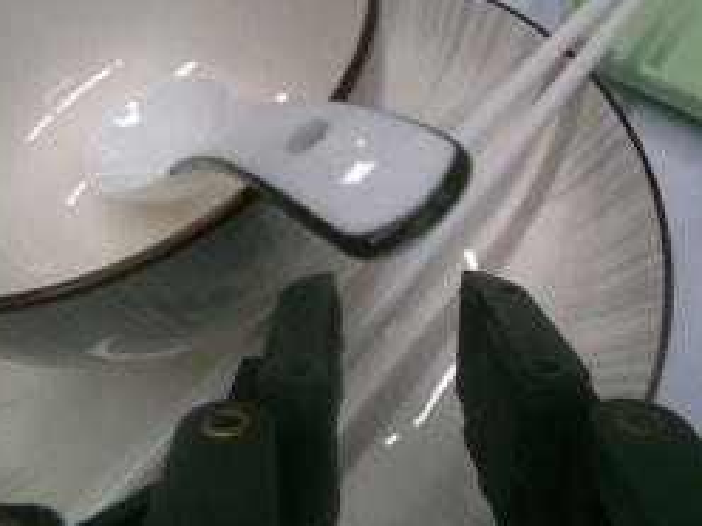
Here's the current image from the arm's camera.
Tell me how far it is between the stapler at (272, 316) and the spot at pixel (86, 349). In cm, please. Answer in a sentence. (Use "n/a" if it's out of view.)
n/a
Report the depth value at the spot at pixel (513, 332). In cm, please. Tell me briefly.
8.0 cm or so.
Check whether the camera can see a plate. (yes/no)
Yes
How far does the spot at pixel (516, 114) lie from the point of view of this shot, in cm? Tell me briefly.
About 16.3 cm from the camera.
